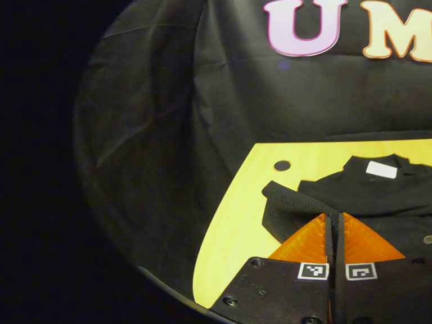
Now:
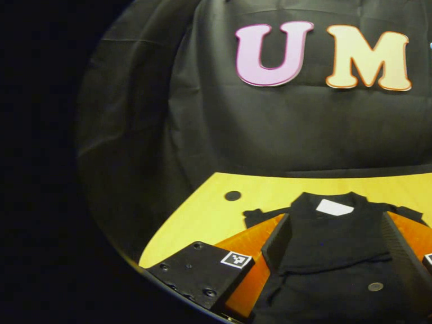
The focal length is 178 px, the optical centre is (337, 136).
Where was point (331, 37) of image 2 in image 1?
[365, 11]
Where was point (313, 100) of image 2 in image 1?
[349, 68]
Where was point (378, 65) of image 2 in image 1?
[410, 38]
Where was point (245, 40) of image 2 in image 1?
[275, 13]
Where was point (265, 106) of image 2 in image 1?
[303, 75]
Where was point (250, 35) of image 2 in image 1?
[280, 8]
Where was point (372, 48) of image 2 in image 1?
[404, 22]
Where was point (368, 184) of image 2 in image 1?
[403, 146]
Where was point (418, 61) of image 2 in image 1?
out of view
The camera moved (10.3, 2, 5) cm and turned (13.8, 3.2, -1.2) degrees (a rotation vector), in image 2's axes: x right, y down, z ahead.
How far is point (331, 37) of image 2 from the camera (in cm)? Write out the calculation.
Match in image 1: (365, 11)
Lens distortion: too large to triangulate
Estimated depth: about 56.8 cm
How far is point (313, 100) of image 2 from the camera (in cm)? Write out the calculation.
Match in image 1: (349, 68)
Lens distortion: too large to triangulate
Estimated depth: about 61.3 cm
